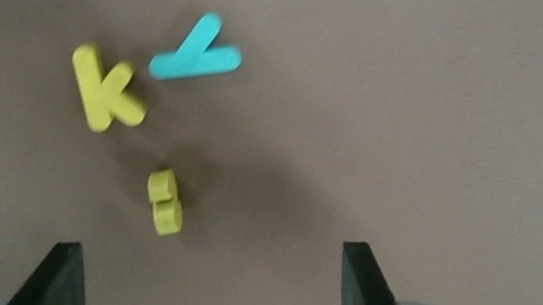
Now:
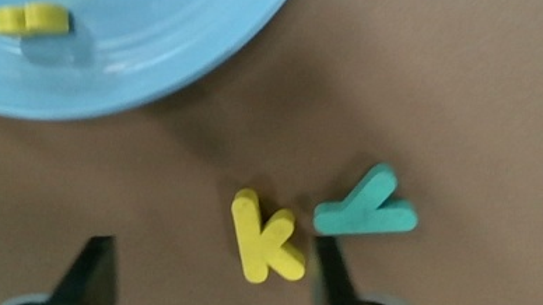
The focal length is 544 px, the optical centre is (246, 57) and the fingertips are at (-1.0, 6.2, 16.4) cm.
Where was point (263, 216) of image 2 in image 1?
[104, 67]
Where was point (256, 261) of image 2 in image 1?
[98, 109]
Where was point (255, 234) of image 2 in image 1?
[96, 83]
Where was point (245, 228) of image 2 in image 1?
[86, 78]
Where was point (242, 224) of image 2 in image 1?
[84, 74]
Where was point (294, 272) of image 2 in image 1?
[134, 117]
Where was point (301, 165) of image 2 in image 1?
[137, 19]
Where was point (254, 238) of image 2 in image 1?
[95, 87]
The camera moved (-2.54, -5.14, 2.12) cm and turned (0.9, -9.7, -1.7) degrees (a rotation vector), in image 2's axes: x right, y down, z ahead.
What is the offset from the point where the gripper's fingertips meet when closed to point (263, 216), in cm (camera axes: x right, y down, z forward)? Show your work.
Same point in image 1: (104, 67)
Lens distortion: small
With the camera's turn undone = (104, 67) rotated by (-0.9, 9.7, 1.7) degrees = (199, 72)
Parallax in y = 72 - 216 = -144 px
Pixels from centre = 72 - 57 = 15 px
Depth = (focal length × move down - pixels from centre × move ahead) / parallax = (544 × (-5.14) - 15 × 2.12) / (-144) = (-2796.16 - 31.8) / (-144) = -2827.96 / (-144) = 19.6 cm
Right of the camera = (x - centre x) × depth / focal length = (263 - 246) × 19.6 / 544 = 0.6 cm
Down from the camera = (y - centre y) × depth / focal length = (216 - 57) × 19.6 / 544 = 5.7 cm
From the fingertips = (right, down, depth) - fingertips = (0.6, 5.7, 19.6) - (-1.0, 6.2, 16.4) = (1.6, -0.5, 3.2) cm
Between the fingers? no
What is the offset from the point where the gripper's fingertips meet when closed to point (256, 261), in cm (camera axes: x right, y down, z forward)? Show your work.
Same point in image 1: (98, 109)
Lens distortion: small
With the camera's turn undone = (98, 109) rotated by (-0.9, 9.7, 1.7) degrees = (192, 113)
Parallax in y = 113 - 261 = -148 px
Pixels from centre = 113 - 57 = 56 px
Depth = (focal length × move down - pixels from centre × move ahead) / parallax = (544 × (-5.14) - 56 × 2.12) / (-148) = (-2796.16 - 118.72) / (-148) = -2914.88 / (-148) = 19.7 cm
Right of the camera = (x - centre x) × depth / focal length = (256 - 246) × 19.7 / 544 = 0.4 cm
Down from the camera = (y - centre y) × depth / focal length = (261 - 57) × 19.7 / 544 = 7.4 cm
From the fingertips = (right, down, depth) - fingertips = (0.4, 7.4, 19.7) - (-1.0, 6.2, 16.4) = (1.4, 1.2, 3.3) cm
Between the fingers? no
